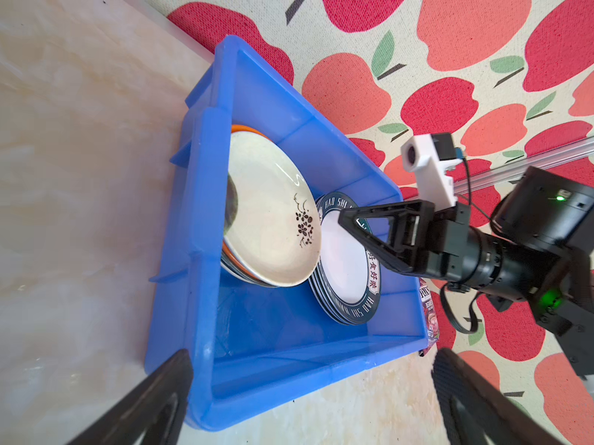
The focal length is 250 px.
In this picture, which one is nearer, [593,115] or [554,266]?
[554,266]

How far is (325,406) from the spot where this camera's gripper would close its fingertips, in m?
0.271

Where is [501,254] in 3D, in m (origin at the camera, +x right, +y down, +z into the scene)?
(0.198, 0.029, 0.228)

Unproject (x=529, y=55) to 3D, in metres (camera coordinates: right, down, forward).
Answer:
(0.383, -0.256, 0.377)

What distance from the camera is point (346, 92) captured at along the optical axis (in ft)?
1.373

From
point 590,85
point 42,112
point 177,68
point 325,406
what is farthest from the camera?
point 590,85

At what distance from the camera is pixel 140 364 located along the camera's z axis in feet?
0.611

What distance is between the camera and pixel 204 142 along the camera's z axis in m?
0.152

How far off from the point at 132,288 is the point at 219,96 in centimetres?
14.5

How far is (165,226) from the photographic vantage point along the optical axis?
22.2cm

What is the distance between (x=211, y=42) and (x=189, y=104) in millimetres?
139

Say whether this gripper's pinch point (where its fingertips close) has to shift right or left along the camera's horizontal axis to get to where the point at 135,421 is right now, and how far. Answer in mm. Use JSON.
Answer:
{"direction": "left", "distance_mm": 48}

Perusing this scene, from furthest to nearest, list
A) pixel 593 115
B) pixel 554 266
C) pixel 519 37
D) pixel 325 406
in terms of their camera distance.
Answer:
1. pixel 593 115
2. pixel 519 37
3. pixel 325 406
4. pixel 554 266

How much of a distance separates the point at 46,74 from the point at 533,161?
0.944 meters

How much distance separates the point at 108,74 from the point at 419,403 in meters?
0.691

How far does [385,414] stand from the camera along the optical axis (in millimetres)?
406

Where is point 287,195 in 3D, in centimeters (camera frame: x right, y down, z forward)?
(-1.0, -3.0, 29.7)

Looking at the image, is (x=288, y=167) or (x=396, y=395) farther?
(x=396, y=395)

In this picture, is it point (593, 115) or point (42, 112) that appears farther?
point (593, 115)

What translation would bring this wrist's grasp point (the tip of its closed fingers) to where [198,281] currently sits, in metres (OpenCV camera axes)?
(-0.055, -0.022, 0.035)

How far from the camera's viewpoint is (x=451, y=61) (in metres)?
0.379

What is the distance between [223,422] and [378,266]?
35.2 cm

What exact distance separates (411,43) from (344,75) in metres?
0.102

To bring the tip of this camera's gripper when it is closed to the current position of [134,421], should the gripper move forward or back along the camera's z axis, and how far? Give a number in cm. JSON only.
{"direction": "back", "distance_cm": 2.6}

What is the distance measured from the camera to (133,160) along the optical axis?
0.707 ft

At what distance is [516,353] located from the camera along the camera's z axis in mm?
613

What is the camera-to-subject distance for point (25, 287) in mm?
156
